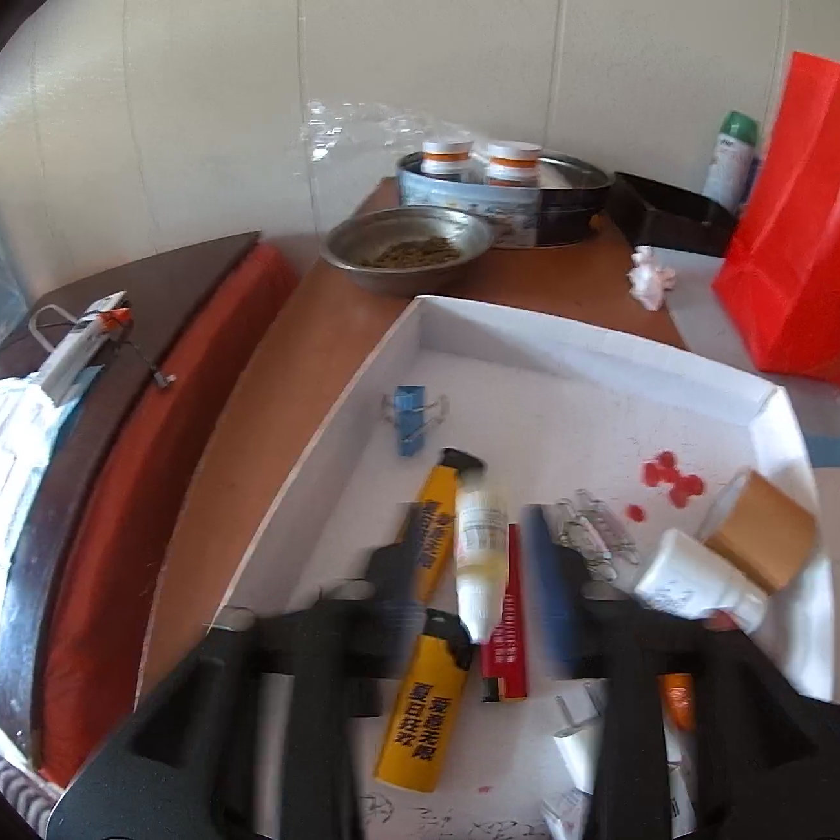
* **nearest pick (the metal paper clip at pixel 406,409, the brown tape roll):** the brown tape roll
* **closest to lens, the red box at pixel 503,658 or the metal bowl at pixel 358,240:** the red box
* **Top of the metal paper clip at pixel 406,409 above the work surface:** 1.2 in
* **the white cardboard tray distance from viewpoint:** 9.4 in
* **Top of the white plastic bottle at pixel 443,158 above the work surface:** 3.9 in
